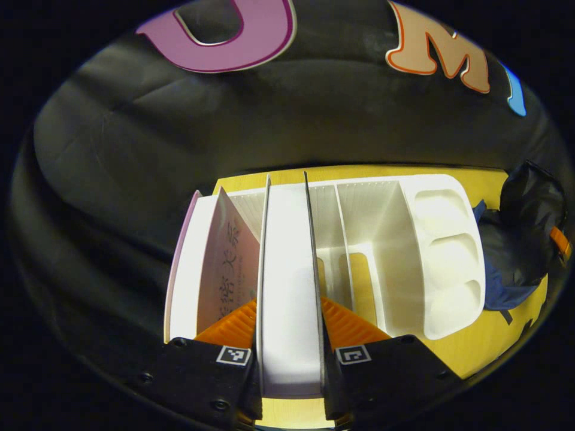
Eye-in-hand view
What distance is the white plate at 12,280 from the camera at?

There isn't a white plate in this view.

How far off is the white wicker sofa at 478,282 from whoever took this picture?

I can't find the white wicker sofa in this picture.

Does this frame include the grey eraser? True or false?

false

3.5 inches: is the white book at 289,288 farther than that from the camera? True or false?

true

